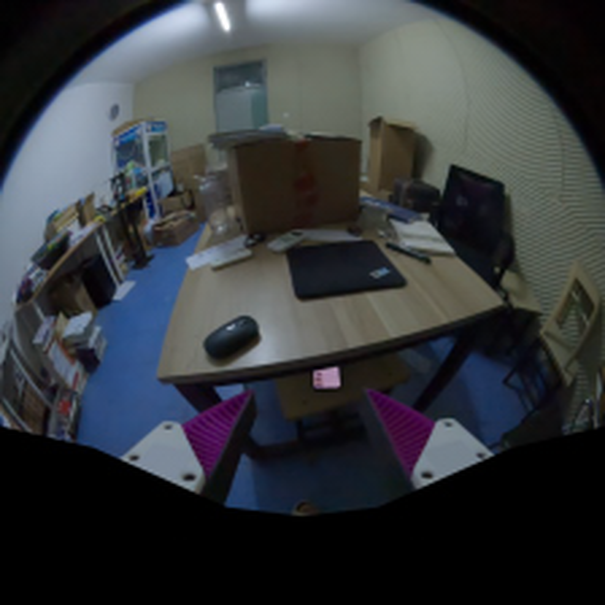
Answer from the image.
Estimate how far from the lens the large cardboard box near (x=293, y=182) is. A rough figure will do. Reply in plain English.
Roughly 655 mm from the viewpoint.
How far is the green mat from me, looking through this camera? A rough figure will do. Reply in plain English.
I can't answer that: there isn't a green mat in the photo.
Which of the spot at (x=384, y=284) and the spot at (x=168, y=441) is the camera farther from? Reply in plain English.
Probably the spot at (x=384, y=284).
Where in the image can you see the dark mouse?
(x=233, y=336)
